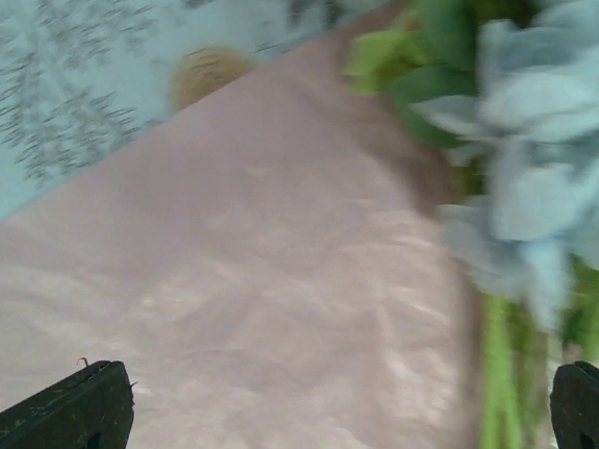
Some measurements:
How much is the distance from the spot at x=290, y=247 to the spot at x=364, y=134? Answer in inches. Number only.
2.5

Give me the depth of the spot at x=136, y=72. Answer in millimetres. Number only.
175

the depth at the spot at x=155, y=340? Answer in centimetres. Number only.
16.8

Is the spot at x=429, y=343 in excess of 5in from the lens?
Yes

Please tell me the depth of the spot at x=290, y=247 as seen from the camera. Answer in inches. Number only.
7.4

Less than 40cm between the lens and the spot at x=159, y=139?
Yes

